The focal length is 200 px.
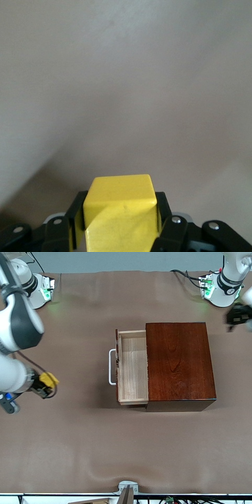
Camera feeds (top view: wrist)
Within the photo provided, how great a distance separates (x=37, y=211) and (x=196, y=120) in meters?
0.41

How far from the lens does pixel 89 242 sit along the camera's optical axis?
0.13 meters

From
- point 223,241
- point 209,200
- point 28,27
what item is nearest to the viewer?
point 223,241

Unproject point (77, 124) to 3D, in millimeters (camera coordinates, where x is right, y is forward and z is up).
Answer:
(-97, 412, 3)

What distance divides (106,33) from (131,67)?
2.95 inches

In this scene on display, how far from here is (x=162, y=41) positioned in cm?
38.5

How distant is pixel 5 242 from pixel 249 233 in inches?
27.19

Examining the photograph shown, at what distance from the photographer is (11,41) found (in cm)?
35.4

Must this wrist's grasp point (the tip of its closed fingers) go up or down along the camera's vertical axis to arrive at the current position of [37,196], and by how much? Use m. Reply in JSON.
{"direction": "down", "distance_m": 0.092}

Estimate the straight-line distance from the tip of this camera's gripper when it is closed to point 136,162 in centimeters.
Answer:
29.4

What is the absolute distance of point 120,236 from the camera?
131mm

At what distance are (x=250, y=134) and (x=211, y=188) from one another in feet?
0.54

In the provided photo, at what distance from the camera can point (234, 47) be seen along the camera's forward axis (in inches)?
16.00

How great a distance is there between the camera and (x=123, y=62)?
387mm

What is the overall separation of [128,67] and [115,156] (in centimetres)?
19.0

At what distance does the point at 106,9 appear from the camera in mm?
357

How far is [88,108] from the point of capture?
405 millimetres

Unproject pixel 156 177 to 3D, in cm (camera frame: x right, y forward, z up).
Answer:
(7.2, 47.5, -12.2)

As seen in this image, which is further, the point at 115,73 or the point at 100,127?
the point at 100,127

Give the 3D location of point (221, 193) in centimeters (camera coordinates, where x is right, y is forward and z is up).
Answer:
(24.9, 51.6, -17.6)

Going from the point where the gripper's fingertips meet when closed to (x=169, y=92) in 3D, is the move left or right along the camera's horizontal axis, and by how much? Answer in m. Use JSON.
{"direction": "right", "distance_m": 0.094}

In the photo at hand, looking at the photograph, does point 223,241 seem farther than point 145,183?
No

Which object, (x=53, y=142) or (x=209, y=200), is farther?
(x=209, y=200)

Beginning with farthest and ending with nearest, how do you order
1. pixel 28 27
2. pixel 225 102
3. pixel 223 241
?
1. pixel 225 102
2. pixel 28 27
3. pixel 223 241

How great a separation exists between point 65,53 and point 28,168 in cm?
24.4

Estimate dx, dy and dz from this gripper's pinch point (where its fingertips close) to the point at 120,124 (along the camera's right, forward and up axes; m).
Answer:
(-0.008, 0.260, 0.063)

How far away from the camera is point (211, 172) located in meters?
0.49
